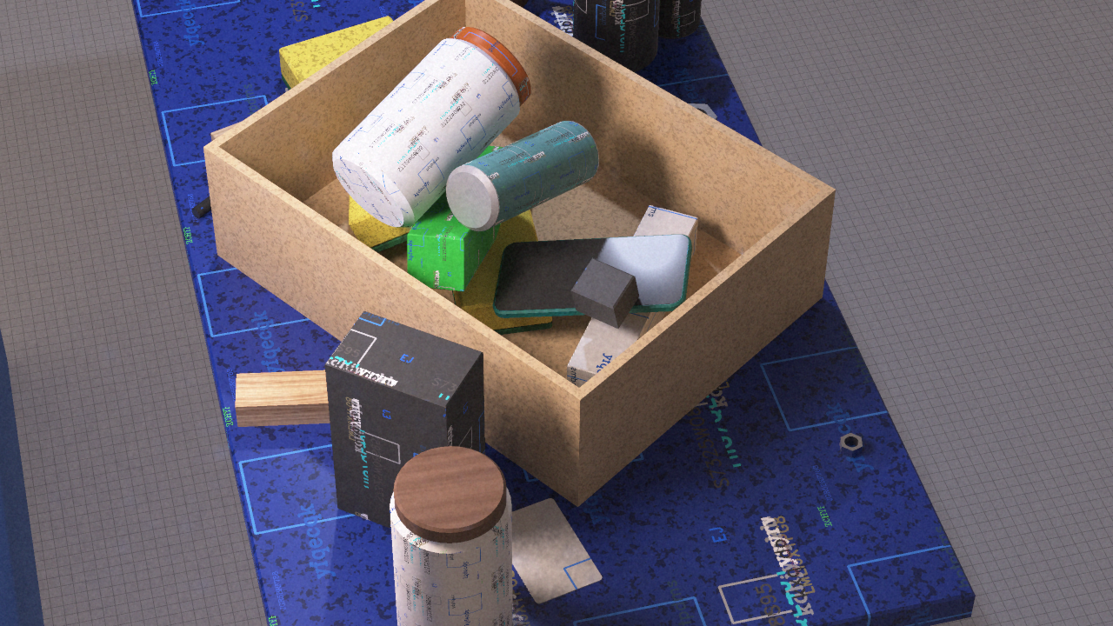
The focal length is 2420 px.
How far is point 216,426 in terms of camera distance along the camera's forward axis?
3.035 m

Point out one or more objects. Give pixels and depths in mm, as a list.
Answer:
- jar (431, 126): 1864 mm
- can (522, 175): 1866 mm

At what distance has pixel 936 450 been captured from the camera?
3016 mm

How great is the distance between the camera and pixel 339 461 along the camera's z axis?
177.5cm

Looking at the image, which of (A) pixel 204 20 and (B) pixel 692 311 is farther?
(A) pixel 204 20

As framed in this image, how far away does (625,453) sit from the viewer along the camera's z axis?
183.9 centimetres

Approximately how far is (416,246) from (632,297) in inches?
6.72

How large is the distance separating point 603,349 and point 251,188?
305mm

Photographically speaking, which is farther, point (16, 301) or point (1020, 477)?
point (16, 301)

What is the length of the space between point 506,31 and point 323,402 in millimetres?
394

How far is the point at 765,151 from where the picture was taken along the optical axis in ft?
6.305

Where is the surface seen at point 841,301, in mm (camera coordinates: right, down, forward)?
(376, -15, 3196)

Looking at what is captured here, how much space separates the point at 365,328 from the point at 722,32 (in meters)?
1.940

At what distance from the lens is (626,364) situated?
1.764 metres

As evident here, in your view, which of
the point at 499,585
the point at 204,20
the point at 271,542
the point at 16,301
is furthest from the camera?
the point at 16,301

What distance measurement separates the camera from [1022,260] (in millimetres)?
3252

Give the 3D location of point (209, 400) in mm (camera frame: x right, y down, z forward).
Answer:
(-439, 111, 3065)

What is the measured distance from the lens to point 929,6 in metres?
3.628
